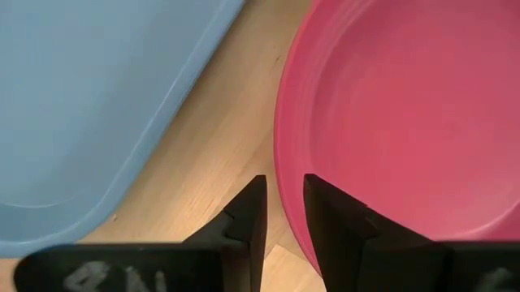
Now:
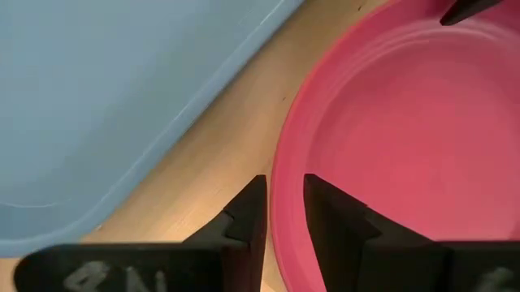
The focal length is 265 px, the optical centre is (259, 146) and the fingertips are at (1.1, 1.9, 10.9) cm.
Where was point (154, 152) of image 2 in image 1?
[149, 136]
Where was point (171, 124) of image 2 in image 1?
[162, 105]
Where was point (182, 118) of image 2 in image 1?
[171, 98]
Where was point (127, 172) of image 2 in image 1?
[127, 160]
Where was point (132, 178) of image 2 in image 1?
[133, 165]
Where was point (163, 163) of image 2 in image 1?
[162, 146]
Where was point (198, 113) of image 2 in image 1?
[187, 88]
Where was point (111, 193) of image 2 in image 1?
[115, 183]
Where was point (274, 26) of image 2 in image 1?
out of view
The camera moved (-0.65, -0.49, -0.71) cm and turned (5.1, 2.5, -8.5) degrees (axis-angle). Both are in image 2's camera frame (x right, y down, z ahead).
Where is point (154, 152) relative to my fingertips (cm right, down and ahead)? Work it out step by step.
Match in image 1: (149, 136)
Lens distortion: small
Corrected for the turn = (149, 136) rotated by (-5.1, -2.5, 8.5) degrees = (136, 142)
Shift in x = 136 − 154 = -18 px
Pixels from centre = 136 − 259 = -123 px
Depth = (focal length × move right − pixels from centre × move ahead) ÷ shift = (265 × (-0.65) − (-123) × (-0.71)) ÷ (-18) = (-172.25 − 87.33) ÷ (-18) = -259.58 ÷ (-18) = 14.4 cm
Right of the camera = (x − centre x) × depth ÷ focal length = (154 − 259) × 14.4 ÷ 265 = -5.7 cm
Down from the camera = (y − centre y) × depth ÷ focal length = (152 − 146) × 14.4 ÷ 265 = 0.3 cm
Offset = (right, down, depth) − fingertips = (-5.7, 0.3, 14.4) − (1.1, 1.9, 10.9) = (-6.8, -1.6, 3.5) cm
Between the fingers? no
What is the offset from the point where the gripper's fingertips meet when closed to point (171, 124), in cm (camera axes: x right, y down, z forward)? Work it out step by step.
Match in image 1: (162, 105)
Lens distortion: small
Corrected for the turn = (162, 105) rotated by (-5.1, -2.5, 8.5) degrees = (155, 114)
Shift in x = 155 − 171 = -16 px
Pixels from centre = 155 − 259 = -104 px
Depth = (focal length × move right − pixels from centre × move ahead) ÷ shift = (265 × (-0.65) − (-104) × (-0.71)) ÷ (-16) = (-172.25 − 73.84) ÷ (-16) = -246.09 ÷ (-16) = 15.4 cm
Right of the camera = (x − centre x) × depth ÷ focal length = (171 − 259) × 15.4 ÷ 265 = -5.1 cm
Down from the camera = (y − centre y) × depth ÷ focal length = (124 − 146) × 15.4 ÷ 265 = -1.3 cm
Offset = (right, down, depth) − fingertips = (-5.1, -1.3, 15.4) − (1.1, 1.9, 10.9) = (-6.2, -3.2, 4.5) cm
Between the fingers? no
